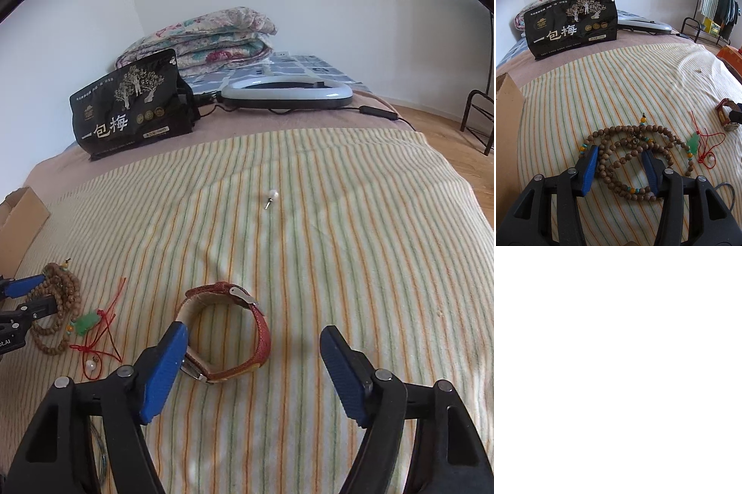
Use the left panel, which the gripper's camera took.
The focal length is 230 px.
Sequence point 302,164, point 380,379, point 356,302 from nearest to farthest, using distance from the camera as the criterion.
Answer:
point 380,379, point 356,302, point 302,164

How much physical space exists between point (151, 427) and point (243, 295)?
0.334 feet

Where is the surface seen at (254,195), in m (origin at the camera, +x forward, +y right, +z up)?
(0.201, 0.006, 0.044)

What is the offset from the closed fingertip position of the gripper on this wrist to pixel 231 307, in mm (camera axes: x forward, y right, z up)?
(17, -12, 8)

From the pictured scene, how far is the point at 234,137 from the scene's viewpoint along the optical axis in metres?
0.28

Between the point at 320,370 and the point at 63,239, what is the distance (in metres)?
0.30

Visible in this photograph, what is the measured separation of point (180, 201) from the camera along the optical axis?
21.3 centimetres

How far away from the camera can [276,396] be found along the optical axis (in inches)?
4.21

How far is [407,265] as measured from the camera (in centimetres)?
13.8

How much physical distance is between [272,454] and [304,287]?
0.10 m

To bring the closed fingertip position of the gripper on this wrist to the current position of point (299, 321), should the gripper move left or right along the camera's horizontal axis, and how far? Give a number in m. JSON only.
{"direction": "right", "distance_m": 0.029}

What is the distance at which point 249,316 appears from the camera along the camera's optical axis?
13.8 cm

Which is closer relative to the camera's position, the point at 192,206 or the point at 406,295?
the point at 406,295

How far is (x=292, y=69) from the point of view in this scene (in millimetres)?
710

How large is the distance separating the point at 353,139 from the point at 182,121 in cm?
25.0

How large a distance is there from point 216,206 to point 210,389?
0.474 ft

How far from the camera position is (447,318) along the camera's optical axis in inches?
4.29

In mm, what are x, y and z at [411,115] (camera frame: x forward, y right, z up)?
(1083, 1074, 896)

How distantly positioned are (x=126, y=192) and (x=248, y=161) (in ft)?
0.48

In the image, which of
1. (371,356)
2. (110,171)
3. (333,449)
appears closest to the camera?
(333,449)

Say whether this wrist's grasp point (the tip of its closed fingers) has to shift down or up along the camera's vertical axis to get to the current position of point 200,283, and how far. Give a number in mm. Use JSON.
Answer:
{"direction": "up", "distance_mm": 21}

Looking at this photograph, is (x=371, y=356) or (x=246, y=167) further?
(x=246, y=167)

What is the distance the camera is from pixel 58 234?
236 millimetres

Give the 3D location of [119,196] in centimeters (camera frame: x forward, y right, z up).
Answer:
(24.8, -15.4, 6.3)

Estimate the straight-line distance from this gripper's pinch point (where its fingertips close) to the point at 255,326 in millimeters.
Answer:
8

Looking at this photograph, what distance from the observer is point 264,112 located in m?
0.34

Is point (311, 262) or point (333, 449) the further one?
point (311, 262)
